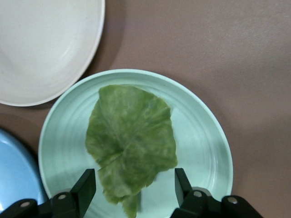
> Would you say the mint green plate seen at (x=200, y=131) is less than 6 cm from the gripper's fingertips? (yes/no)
No.
